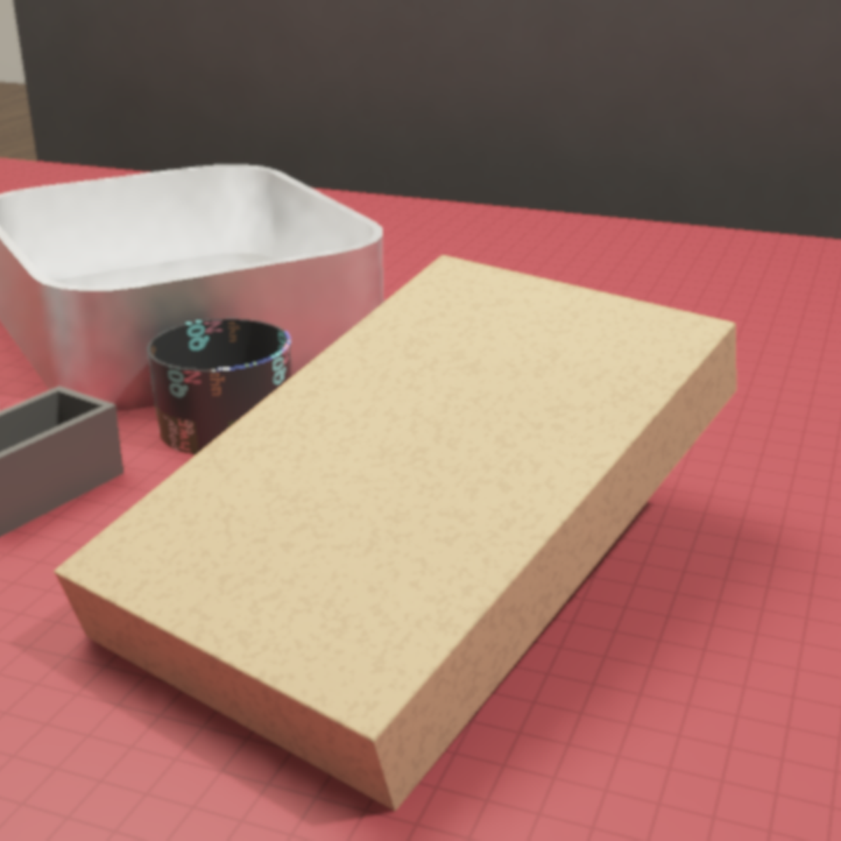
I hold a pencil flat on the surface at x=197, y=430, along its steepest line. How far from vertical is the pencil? 1 deg
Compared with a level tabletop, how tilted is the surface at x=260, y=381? 89 deg
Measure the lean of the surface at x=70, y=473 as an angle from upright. 0 deg
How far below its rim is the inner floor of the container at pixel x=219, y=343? 1.7 inches
